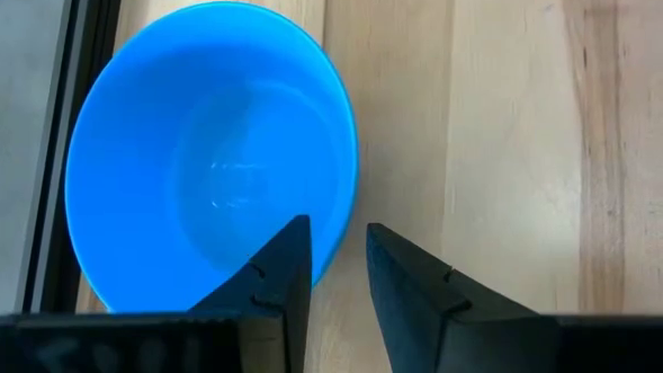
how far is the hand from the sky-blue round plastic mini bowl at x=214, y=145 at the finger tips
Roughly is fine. Approx. 9 cm.
